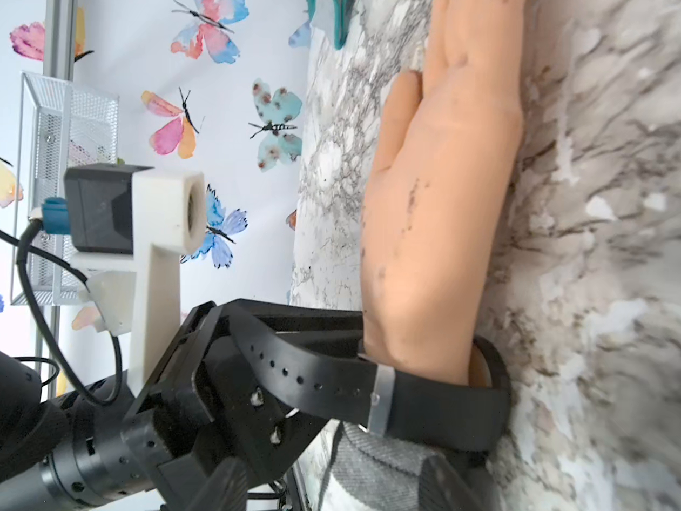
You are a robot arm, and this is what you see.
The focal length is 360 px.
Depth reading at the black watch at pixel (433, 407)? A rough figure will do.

It's roughly 4 inches from the lens.

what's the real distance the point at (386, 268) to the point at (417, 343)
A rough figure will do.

The distance is about 1 inch.

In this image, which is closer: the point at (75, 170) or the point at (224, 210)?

The point at (75, 170), I think.

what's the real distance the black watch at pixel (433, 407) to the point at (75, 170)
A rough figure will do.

I get 6 inches.

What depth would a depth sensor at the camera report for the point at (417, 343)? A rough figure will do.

Approximately 5 inches.

